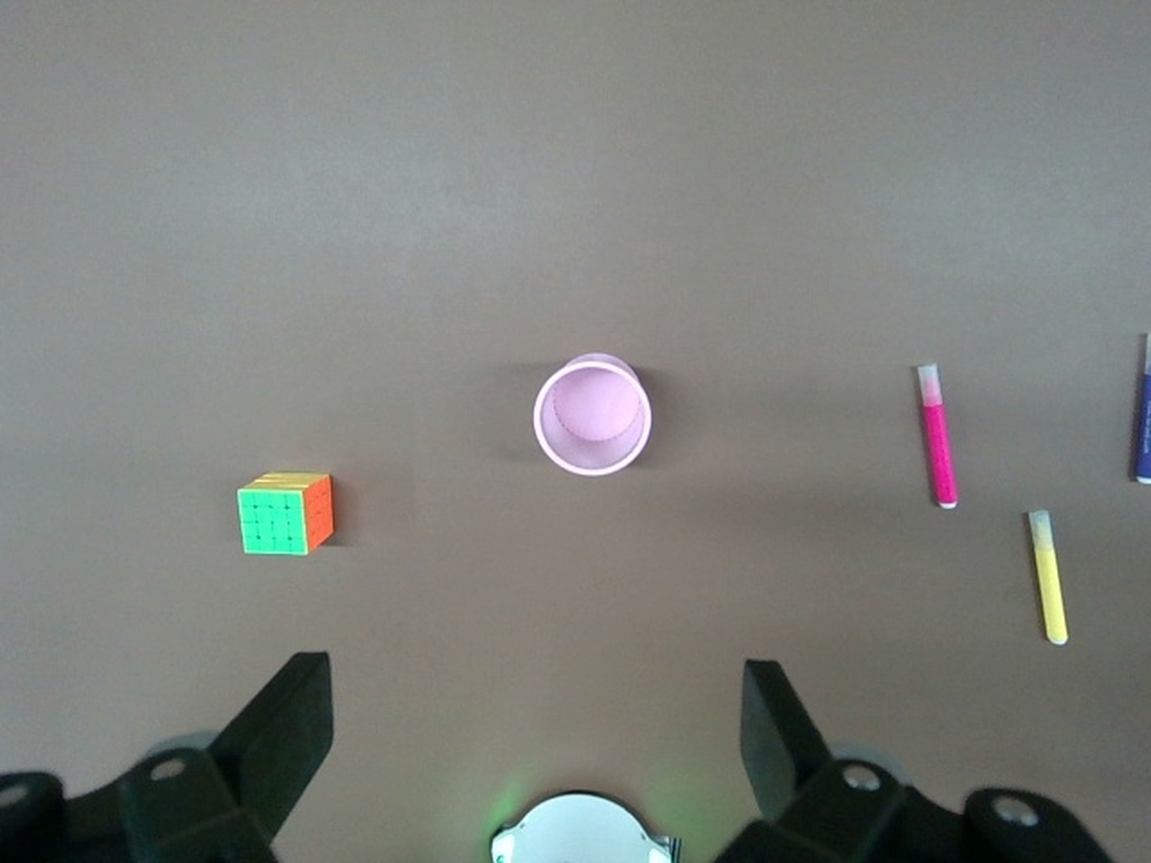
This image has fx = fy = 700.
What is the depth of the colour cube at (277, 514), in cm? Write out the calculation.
Physical span ≈ 7.8 cm
Opposite edges: (240, 514), (331, 514)
Span in pixels = 331 - 240 = 91 px
Depth = focal length · physical span / span in pixels = 700 · 7.8 / 91 = 60.0 cm
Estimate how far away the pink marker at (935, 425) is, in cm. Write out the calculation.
Physical span ≈ 12.8 cm
Opposite edges: (927, 366), (948, 507)
Span in pixels = √((948 - 927)² + (507 - 366)²) = 143 px
Depth = focal length · physical span / span in pixels = 700 · 12.8 / 143 = 62.7 cm
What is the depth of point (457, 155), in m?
0.59
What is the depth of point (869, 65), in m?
0.56
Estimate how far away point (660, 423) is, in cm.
63.3
